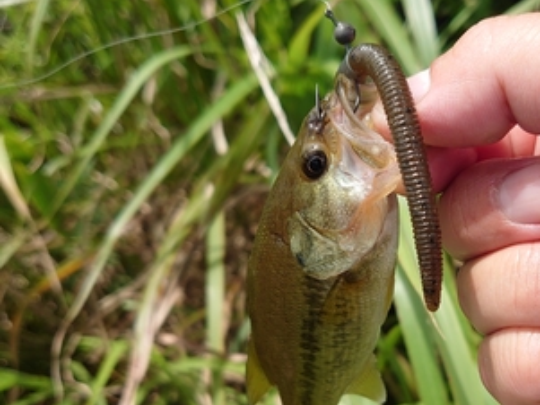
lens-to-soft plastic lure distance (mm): 179
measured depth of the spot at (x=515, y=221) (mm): 215
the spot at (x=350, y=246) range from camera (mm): 204
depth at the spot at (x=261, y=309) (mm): 218
